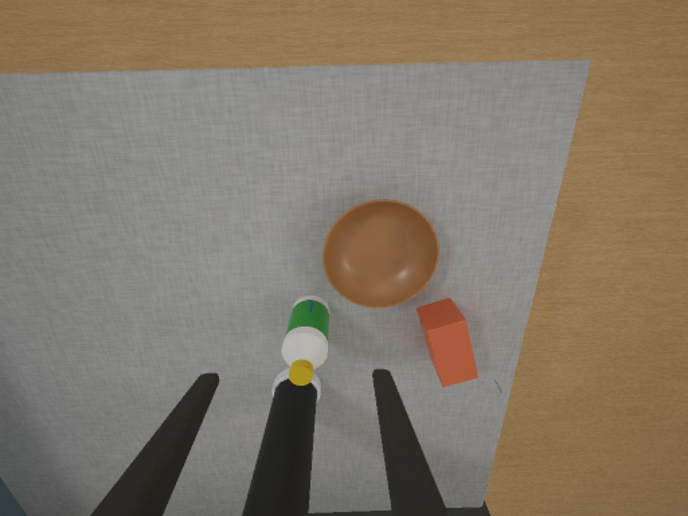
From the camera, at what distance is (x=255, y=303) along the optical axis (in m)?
0.493

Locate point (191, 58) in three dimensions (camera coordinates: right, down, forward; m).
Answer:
(-0.555, -0.727, 1.069)

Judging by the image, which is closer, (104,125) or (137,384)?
(104,125)

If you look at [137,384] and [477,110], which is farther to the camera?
[137,384]

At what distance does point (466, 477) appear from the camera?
0.672m

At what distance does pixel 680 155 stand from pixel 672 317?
85.5cm

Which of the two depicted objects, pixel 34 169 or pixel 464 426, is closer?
pixel 34 169

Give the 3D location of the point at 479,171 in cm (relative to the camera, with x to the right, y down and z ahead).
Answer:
(19.3, -12.4, 42.0)

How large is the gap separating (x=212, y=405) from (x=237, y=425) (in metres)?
0.069

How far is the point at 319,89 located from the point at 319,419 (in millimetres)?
588

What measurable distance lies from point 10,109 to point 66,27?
1044mm

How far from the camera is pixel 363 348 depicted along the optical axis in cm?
53.2

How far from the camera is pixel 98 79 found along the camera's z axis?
14.56 inches

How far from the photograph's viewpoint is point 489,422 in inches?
23.91

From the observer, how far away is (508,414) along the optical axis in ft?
5.787

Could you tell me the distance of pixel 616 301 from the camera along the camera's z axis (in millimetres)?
1484

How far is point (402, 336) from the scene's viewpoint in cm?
52.4
